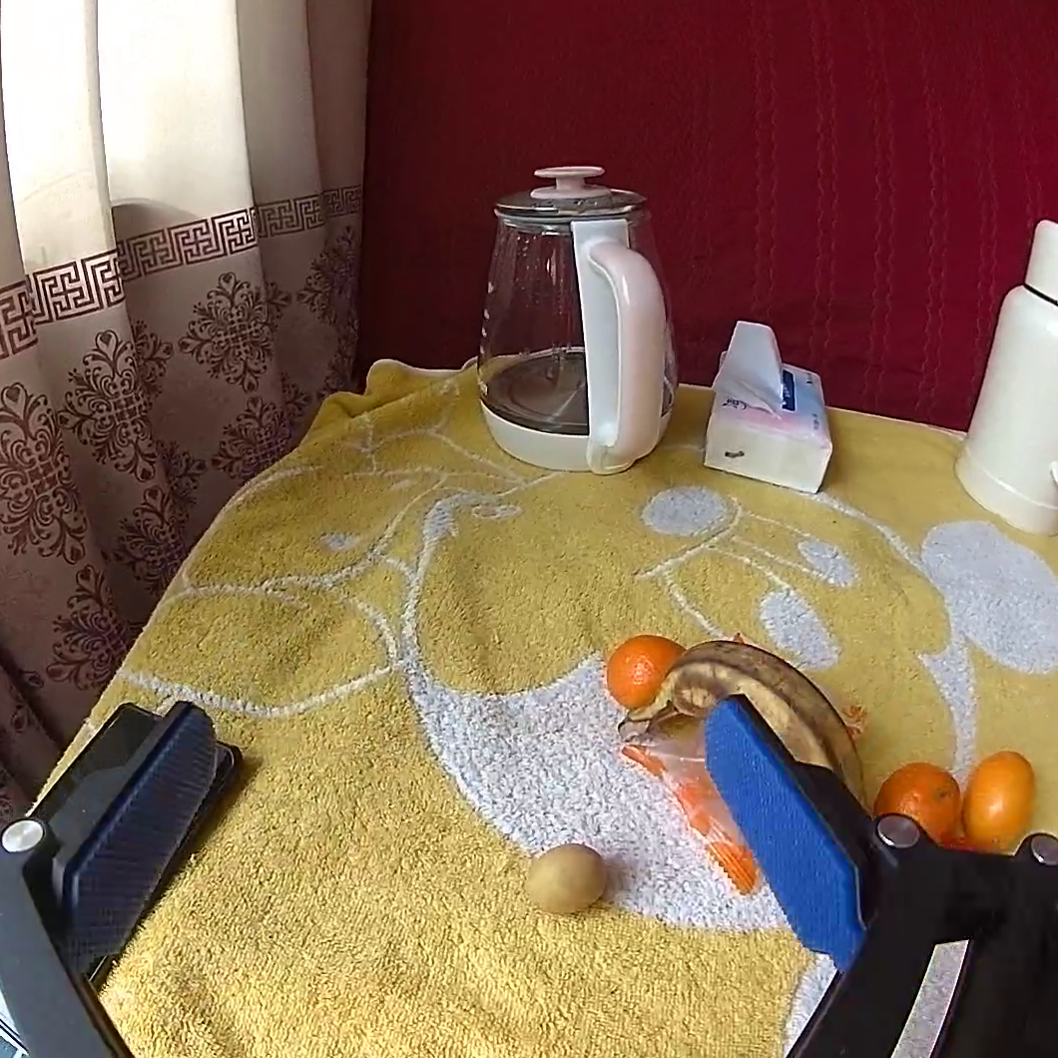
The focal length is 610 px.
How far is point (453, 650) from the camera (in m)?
0.294
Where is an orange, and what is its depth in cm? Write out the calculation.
Pixel: (643, 669)
Edge pixels: (614, 701), (657, 636)
Size in the image = √((657 - 614)² + (701 - 636)²) = 78 px
Actual size ≈ 3.3 cm
Distance = focal length × actual size / size in the image = 610 × 3.3 / 78 = 25.8 cm
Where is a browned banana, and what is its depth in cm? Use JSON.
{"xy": [776, 685], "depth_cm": 17.6}
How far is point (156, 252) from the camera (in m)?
0.581
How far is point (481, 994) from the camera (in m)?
0.164
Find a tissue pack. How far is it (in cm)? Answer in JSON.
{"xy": [765, 430], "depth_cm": 38.9}
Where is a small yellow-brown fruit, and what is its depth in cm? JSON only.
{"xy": [566, 878], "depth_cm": 18.2}
